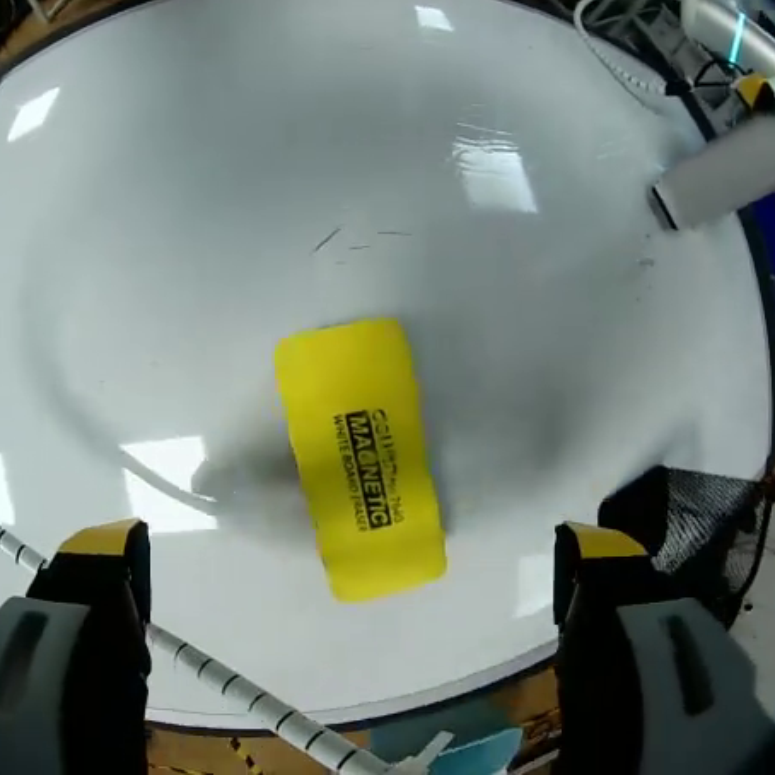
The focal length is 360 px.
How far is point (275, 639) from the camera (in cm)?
14.3
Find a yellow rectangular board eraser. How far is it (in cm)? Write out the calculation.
Location: (345, 378)
Edge pixels: (298, 473), (423, 446)
Span in the image = sqrt((423 - 298)^2 + (473 - 446)^2) = 128 px
Physical span: about 4.6 cm
Distance from the camera = focal length * physical span / span in the image = 360 * 4.6 / 128 = 12.9 cm
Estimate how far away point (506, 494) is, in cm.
16.0
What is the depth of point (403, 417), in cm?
12.9
